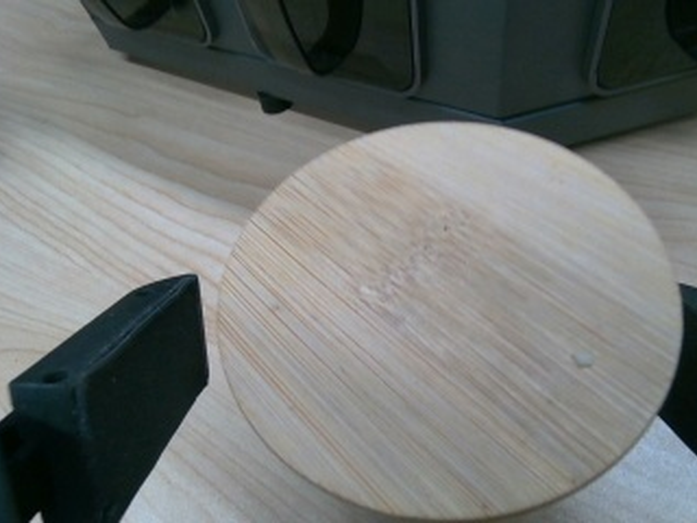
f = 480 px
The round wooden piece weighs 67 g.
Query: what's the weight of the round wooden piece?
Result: The round wooden piece weighs 67 g.
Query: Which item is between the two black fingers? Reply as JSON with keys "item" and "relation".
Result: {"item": "round wooden disc", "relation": "between the two black fingers"}
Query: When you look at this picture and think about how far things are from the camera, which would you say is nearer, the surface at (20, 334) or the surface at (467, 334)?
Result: The surface at (467, 334).
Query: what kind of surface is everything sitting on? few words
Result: a light wood-grain surface
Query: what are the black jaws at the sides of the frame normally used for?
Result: They're normally used to grip and hold objects.
